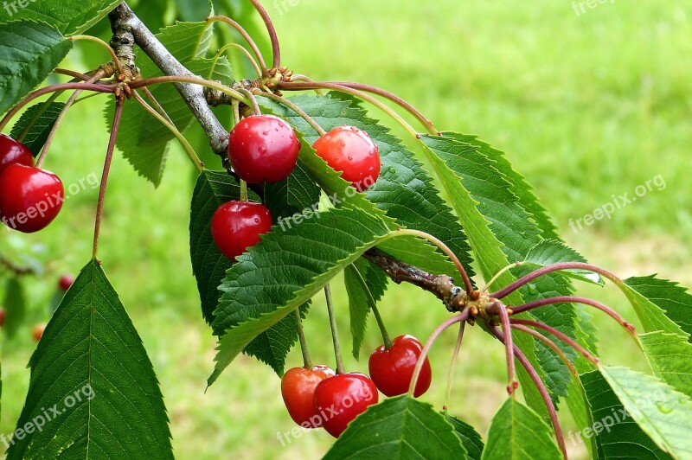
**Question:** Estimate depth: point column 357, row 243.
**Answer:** 13.1 inches

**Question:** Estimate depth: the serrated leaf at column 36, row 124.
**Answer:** 15.7 inches

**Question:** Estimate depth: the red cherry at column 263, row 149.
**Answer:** 13.4 inches

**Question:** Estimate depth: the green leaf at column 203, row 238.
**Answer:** 15.6 inches

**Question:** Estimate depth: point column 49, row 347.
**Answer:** 14.4 inches

